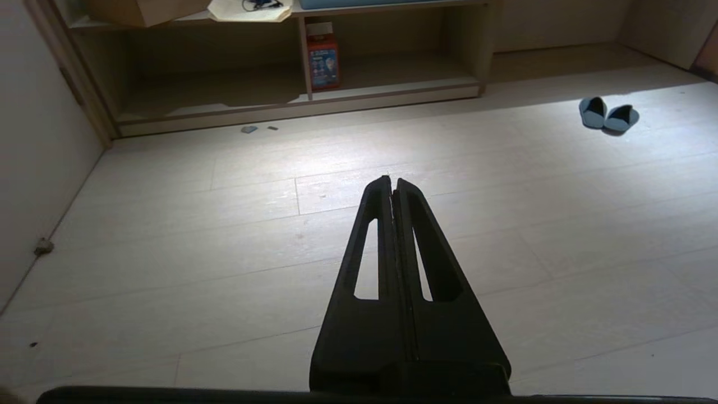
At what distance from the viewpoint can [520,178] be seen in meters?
1.25

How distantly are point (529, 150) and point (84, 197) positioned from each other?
1.60 m

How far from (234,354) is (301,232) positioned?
385mm

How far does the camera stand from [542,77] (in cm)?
189.1

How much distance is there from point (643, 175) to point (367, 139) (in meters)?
0.99

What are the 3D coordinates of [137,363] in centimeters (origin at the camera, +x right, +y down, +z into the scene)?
(-48.8, 34.5, 78.4)

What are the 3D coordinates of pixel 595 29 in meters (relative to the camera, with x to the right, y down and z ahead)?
(1.445, -1.085, 2.213)

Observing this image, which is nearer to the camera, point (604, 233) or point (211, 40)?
point (604, 233)

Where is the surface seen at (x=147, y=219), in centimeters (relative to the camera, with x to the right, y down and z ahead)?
(-66.7, 4.3, 112.8)

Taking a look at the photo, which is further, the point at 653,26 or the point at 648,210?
the point at 653,26

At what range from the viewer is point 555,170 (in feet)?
4.19

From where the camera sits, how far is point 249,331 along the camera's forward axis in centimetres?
83.1

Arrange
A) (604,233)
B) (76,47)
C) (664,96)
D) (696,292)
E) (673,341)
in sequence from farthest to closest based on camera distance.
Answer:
(664,96) → (76,47) → (604,233) → (696,292) → (673,341)

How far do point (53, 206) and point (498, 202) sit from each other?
4.544 ft

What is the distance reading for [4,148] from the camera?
961 millimetres

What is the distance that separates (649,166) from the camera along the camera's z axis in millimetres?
1284

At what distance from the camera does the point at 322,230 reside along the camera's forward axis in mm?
1071

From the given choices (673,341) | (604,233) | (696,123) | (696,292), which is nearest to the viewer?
(673,341)

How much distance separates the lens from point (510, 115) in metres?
1.59

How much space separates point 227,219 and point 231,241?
0.326ft

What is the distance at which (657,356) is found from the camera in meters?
0.76

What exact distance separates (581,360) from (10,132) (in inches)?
60.63

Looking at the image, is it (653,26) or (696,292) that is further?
(653,26)
